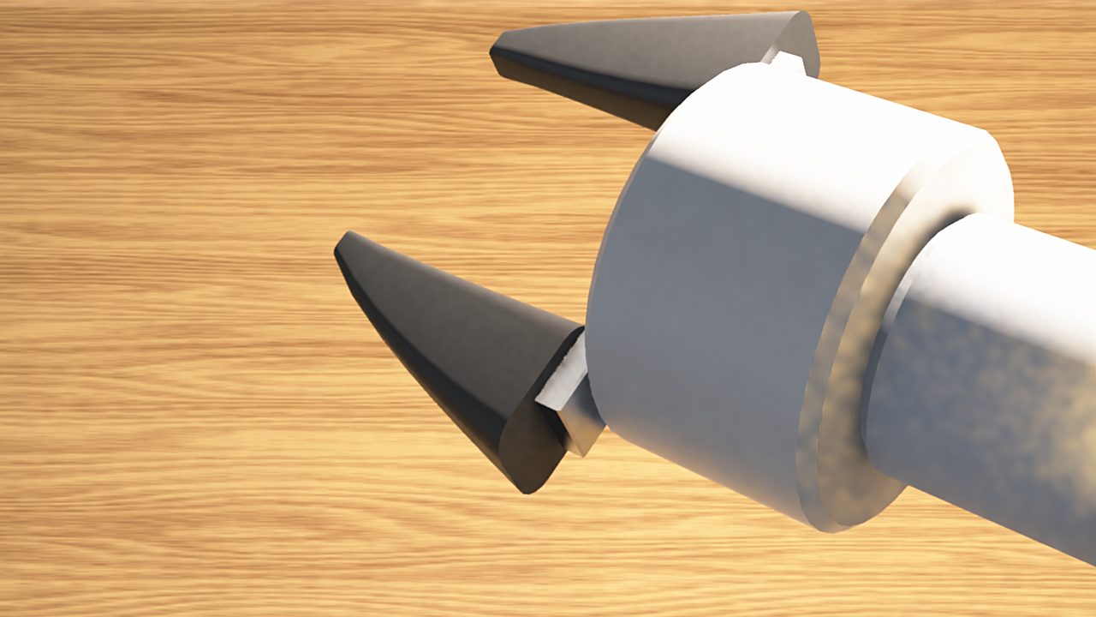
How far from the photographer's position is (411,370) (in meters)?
0.33

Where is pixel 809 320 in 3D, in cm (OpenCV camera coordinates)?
(4.3, 0.2, 27.3)

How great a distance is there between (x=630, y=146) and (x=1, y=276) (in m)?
0.33

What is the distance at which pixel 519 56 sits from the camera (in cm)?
36.7

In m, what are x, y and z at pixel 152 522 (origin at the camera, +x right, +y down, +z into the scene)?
(-0.176, 0.095, 0.738)

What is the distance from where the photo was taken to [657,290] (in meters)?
0.29

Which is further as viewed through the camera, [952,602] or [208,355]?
[208,355]

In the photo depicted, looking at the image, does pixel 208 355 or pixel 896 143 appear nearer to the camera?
pixel 896 143

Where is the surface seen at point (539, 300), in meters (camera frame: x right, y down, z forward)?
(-0.004, -0.004, 0.807)

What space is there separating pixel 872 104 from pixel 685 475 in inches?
18.23

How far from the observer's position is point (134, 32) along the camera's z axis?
924 mm

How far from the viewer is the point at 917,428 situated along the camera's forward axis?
0.28 meters

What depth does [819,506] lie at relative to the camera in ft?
0.96

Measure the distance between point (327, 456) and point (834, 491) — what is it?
48.8cm

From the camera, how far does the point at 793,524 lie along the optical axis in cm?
73.1

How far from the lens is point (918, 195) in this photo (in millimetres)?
278

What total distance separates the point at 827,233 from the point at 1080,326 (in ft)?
0.14

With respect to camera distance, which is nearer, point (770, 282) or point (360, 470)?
point (770, 282)

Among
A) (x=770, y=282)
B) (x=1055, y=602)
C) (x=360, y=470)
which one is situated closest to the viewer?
(x=770, y=282)

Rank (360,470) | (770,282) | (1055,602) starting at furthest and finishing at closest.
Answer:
(360,470) → (1055,602) → (770,282)

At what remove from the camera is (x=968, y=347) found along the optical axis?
0.27 m

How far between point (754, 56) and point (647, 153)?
0.05 metres
